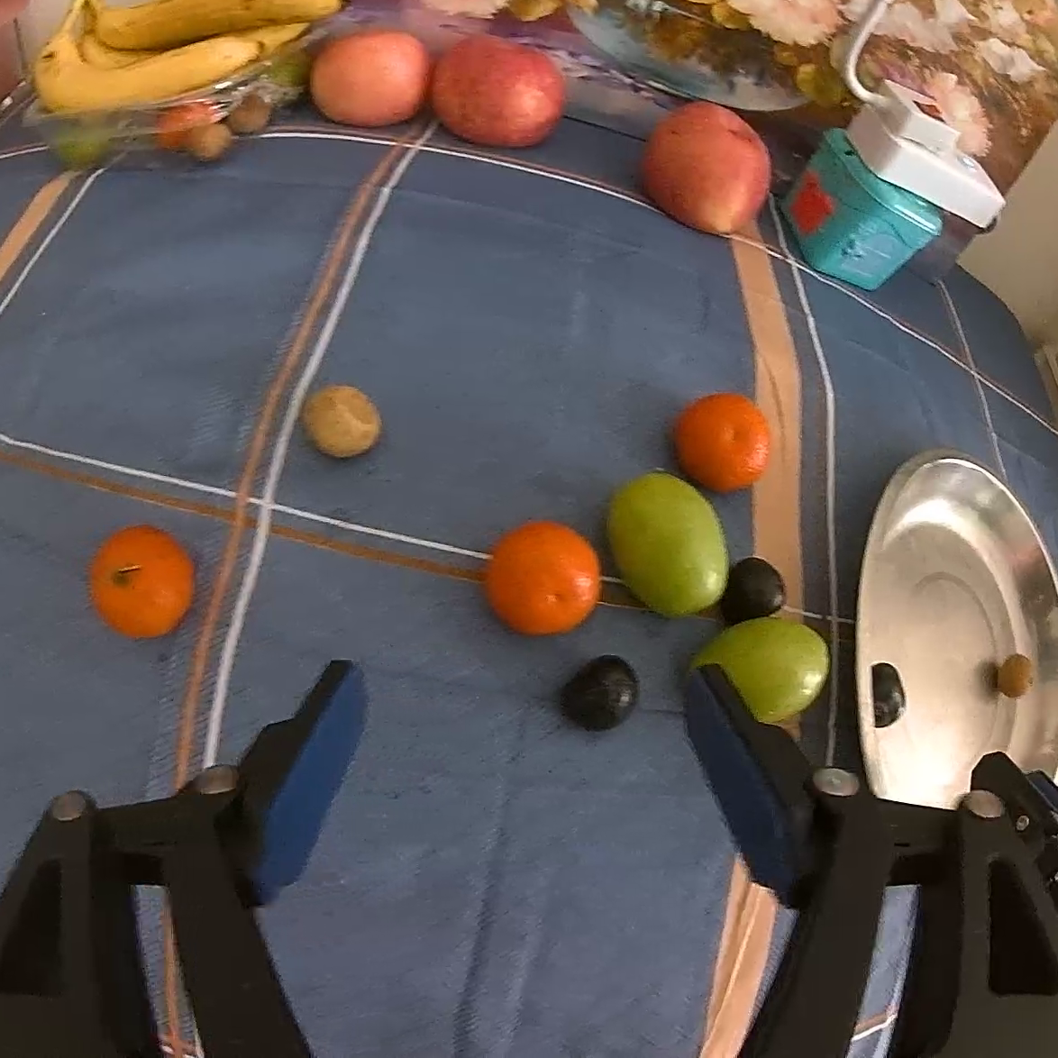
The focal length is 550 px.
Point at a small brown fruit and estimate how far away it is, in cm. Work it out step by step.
Position in the image: (342, 421)
Edges: (341, 385), (341, 459)
Size in pixels = 459 − 385 = 74 px
Physical size ≈ 2.6 cm
Depth = focal length × physical size ÷ size in pixels = 550 × 2.6 ÷ 74 = 19.3 cm
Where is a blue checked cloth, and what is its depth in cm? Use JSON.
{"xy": [511, 293], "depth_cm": 23.5}
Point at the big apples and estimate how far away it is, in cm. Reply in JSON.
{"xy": [499, 90], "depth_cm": 23.8}
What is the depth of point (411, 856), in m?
0.155
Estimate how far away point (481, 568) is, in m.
0.193
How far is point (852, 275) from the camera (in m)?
0.302
